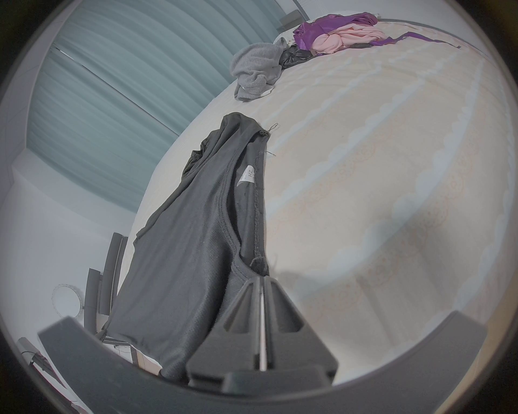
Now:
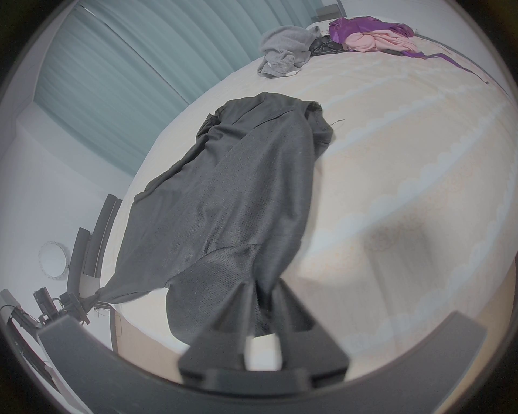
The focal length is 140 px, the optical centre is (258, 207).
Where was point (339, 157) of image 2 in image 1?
[324, 184]
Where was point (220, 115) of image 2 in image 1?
[204, 147]
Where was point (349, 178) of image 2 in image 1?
[338, 207]
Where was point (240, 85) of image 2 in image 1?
[221, 112]
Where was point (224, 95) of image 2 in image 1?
[207, 125]
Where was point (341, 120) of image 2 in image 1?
[322, 139]
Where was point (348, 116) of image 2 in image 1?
[328, 132]
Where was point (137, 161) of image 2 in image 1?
[137, 198]
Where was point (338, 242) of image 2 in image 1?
[333, 282]
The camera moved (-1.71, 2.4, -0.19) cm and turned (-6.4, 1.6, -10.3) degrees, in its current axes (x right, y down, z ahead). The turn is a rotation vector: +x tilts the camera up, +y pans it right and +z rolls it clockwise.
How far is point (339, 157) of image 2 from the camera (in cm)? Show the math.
Match in image 1: (324, 184)
Lens distortion: too large to triangulate
Depth by eye ≈ 11.4 cm
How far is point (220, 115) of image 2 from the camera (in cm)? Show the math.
Match in image 1: (204, 147)
Lens distortion: too large to triangulate
Depth by eye ≈ 29.5 cm
